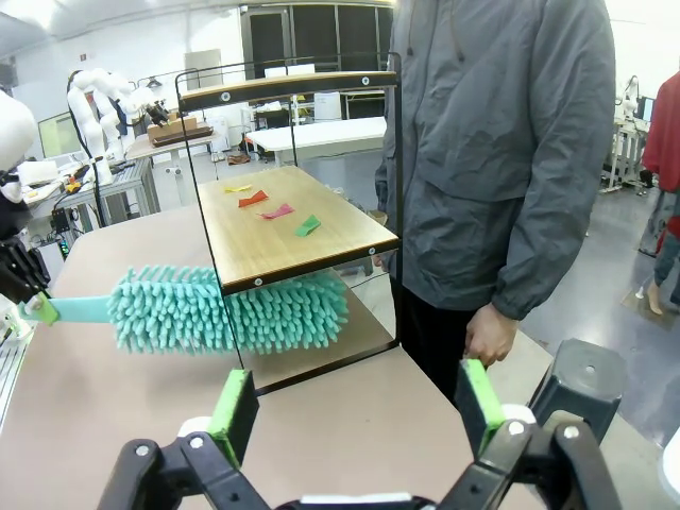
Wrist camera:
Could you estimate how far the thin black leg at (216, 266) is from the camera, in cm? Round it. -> approx. 41cm
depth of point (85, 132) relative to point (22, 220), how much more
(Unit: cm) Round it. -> approx. 145cm
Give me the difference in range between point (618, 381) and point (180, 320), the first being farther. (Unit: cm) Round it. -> approx. 48cm
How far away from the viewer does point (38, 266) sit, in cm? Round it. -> approx. 39cm
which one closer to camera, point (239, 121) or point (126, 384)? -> point (126, 384)
